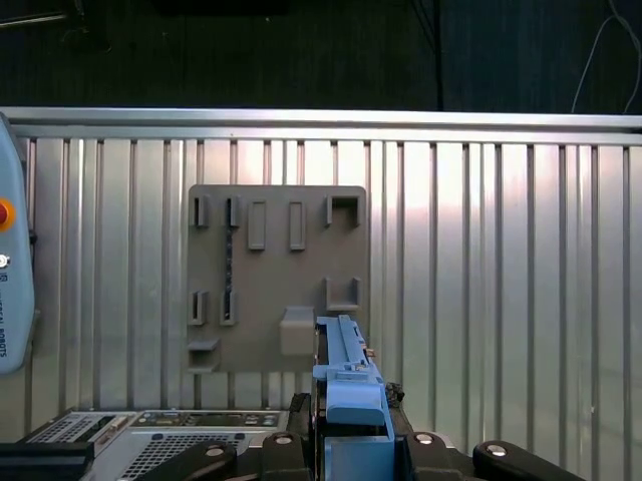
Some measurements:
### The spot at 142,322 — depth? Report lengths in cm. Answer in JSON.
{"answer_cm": 46.2}

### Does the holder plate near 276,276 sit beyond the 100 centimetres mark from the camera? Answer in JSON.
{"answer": false}

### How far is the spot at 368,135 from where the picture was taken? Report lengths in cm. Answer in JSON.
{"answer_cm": 47.3}

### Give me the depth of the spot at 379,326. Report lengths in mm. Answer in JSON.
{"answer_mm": 470}

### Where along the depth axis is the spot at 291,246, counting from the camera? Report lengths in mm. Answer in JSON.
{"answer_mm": 452}

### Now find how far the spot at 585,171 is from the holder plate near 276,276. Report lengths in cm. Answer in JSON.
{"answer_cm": 39.6}

